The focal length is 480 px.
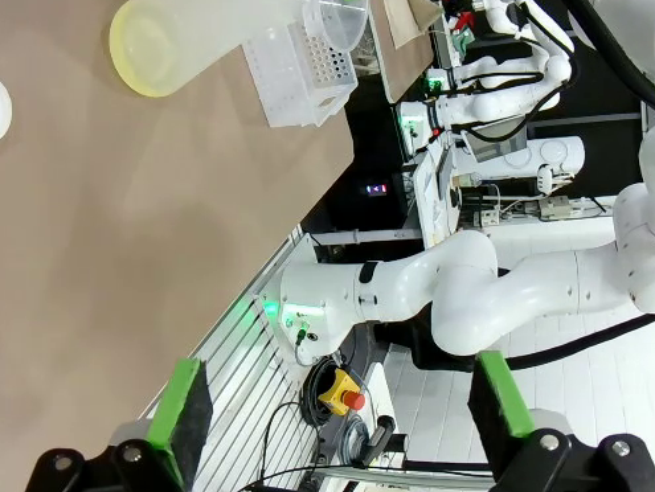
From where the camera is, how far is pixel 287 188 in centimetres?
68.1

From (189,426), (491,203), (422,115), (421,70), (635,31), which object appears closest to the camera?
(189,426)

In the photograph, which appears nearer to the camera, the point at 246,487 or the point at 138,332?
the point at 138,332

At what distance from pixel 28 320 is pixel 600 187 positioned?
5387mm

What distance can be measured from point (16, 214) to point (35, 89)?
3.89 inches

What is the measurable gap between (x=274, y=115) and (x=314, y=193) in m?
0.164

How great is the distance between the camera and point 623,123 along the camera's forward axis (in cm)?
419.3

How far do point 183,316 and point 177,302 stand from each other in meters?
0.016

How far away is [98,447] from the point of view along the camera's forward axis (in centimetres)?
34.1

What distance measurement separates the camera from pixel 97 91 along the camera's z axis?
37.0 cm

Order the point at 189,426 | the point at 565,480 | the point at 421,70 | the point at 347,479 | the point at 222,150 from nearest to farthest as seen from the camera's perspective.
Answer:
the point at 565,480 → the point at 189,426 → the point at 222,150 → the point at 347,479 → the point at 421,70

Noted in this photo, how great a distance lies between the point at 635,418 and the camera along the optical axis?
7.501 ft

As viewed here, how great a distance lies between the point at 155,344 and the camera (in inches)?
16.63

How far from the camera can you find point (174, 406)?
4.86 inches

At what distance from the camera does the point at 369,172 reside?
9.200 feet

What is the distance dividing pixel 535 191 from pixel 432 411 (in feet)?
10.102

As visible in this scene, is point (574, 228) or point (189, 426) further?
point (574, 228)

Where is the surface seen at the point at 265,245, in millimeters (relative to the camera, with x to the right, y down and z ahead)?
(-80, -1, 615)

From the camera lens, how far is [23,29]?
0.959 feet

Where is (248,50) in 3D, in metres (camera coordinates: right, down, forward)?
(-0.106, -0.256, 0.589)

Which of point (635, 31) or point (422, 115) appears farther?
point (422, 115)

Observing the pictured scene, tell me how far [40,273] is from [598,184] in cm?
535.2

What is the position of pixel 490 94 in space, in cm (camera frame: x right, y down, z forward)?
(62.4, -58.1, 170.5)
